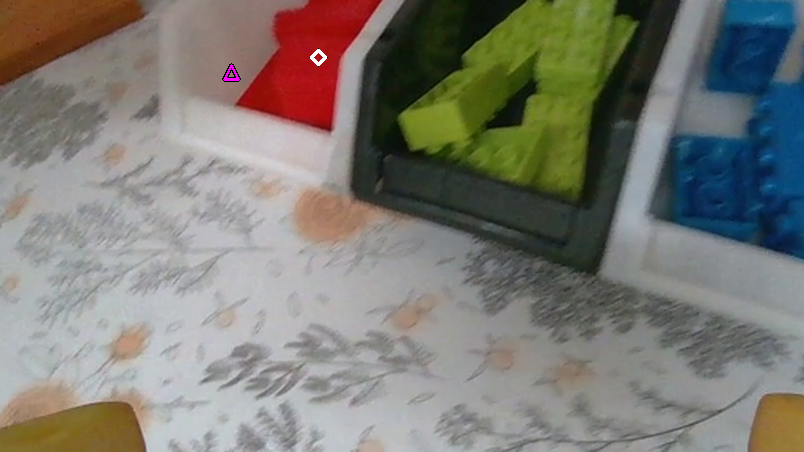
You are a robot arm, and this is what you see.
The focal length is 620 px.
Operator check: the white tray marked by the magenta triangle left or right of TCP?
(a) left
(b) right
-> a
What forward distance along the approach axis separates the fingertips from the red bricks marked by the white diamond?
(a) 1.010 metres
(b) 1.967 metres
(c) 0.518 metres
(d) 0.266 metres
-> d
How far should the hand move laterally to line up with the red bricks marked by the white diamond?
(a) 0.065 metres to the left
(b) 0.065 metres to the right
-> a
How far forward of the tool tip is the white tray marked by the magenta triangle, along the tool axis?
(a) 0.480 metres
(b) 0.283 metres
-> b
